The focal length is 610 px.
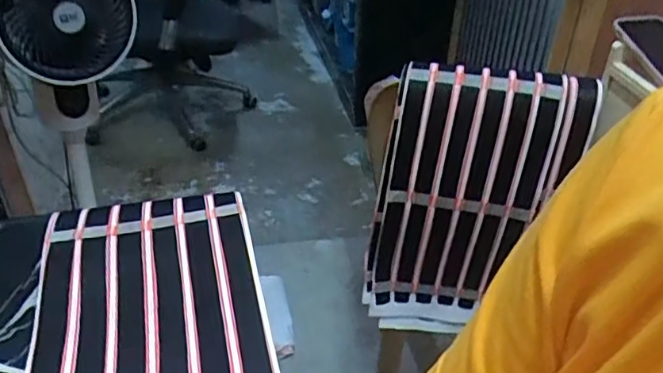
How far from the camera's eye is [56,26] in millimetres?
1228

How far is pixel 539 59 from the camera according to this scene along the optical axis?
162.7cm

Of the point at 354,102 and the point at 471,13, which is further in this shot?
the point at 354,102

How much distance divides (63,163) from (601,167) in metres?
1.914

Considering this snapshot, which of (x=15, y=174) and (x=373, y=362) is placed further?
(x=15, y=174)

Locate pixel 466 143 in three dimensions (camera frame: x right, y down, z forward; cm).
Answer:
(19.0, -6.1, 85.2)

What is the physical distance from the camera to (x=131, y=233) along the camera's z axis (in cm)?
65.7

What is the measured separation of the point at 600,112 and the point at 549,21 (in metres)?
0.869

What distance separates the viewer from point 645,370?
0.221 m

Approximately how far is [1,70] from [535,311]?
1.615 metres

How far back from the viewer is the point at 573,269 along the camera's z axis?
24.8 cm

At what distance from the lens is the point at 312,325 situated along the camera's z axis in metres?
1.512

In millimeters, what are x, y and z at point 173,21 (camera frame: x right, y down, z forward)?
(-681, -711, 2606)

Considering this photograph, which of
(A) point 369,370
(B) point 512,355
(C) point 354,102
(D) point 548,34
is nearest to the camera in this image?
(B) point 512,355

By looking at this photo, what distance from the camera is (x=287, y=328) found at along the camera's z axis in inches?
58.28

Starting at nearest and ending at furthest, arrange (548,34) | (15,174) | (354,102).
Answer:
(548,34) < (15,174) < (354,102)

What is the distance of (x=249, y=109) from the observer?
97.03 inches

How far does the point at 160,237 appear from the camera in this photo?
2.183 ft

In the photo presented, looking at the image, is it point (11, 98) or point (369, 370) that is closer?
point (369, 370)

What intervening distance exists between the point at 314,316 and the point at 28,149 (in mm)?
1007

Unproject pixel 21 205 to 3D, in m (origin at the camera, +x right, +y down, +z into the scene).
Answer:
(-0.984, 0.062, 1.923)

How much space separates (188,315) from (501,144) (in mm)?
477

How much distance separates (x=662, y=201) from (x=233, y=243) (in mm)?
506
